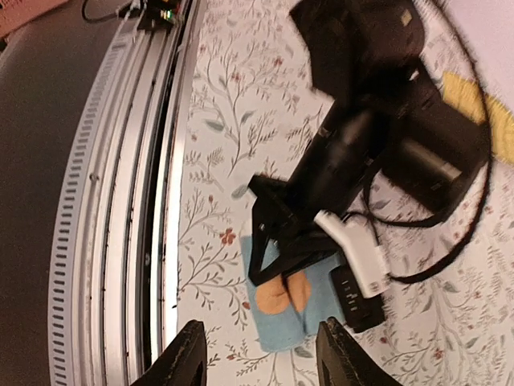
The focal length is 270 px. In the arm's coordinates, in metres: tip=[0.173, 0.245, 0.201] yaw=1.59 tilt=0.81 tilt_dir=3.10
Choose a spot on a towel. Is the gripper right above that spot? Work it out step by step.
Towel: pixel (287, 313)
Spot straight below the gripper: (250, 306)
Gap right in the image ≈ 0.037 m
Gap up in the image ≈ -0.008 m
Image right, in the arm's axes = (cos(yaw), sin(yaw)) = (cos(1.59), sin(1.59)) = (-0.019, 1.000)
Image up, in the arm's axes = (-sin(yaw), cos(yaw)) = (-1.000, -0.019)
Move = gap right * image right + gap up * image up = 0.037 * (-0.019, 1.000) + (-0.008) * (-1.000, -0.019) = (0.007, 0.037) m
Target = tip + move = (0.173, 0.245) + (0.007, 0.037) = (0.180, 0.282) m
Length of the move = sqrt(0.007^2 + 0.037^2) = 0.038 m
Lined up (within 0.02 m)? 0.038 >= 0.02, so no
